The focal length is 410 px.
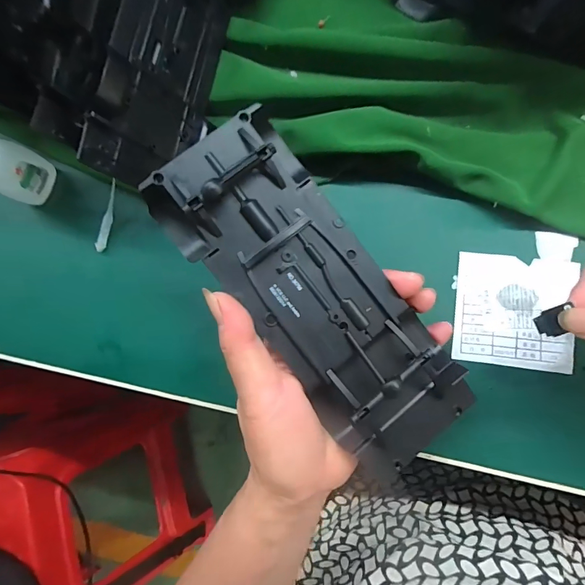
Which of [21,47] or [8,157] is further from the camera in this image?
[8,157]

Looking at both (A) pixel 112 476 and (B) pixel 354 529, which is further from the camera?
(A) pixel 112 476

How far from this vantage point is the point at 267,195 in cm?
20.3

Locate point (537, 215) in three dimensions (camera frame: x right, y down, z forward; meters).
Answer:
(0.147, -0.047, 0.237)

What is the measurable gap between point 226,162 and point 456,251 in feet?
0.498

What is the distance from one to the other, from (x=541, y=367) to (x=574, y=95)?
16.6 centimetres

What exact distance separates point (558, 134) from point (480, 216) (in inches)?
2.56

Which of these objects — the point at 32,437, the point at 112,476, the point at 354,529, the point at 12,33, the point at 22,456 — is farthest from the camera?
the point at 112,476

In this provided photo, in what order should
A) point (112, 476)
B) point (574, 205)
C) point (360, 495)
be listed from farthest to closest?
point (112, 476)
point (360, 495)
point (574, 205)

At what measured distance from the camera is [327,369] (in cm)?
20.5

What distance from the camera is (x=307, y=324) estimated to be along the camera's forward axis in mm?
205

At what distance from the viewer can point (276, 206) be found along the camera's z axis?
8.00 inches

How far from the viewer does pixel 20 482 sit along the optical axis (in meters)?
0.611

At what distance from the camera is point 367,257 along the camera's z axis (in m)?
0.209

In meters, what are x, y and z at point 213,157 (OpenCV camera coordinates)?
(-0.038, -0.065, 0.199)

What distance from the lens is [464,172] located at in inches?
9.61

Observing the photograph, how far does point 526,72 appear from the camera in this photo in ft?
0.798

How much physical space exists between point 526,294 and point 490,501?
0.184m

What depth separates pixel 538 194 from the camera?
0.779ft

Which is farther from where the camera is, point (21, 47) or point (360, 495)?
point (360, 495)

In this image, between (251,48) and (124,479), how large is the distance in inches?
44.76

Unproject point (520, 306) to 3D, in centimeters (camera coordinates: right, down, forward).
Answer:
(14.1, 0.9, 24.3)

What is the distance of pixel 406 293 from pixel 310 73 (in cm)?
17.7
